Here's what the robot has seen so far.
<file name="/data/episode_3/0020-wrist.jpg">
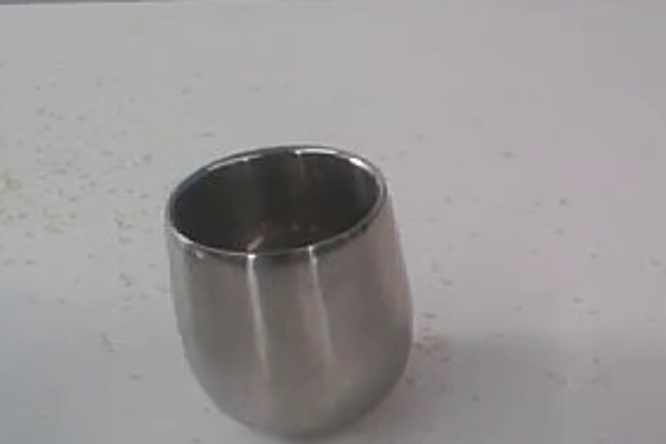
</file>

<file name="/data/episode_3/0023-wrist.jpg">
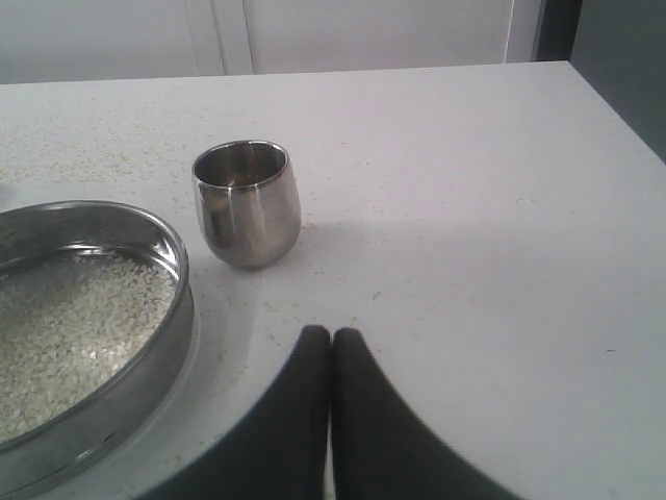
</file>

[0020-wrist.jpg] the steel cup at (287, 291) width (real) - 75 millimetres
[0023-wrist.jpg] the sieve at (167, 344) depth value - 290 millimetres
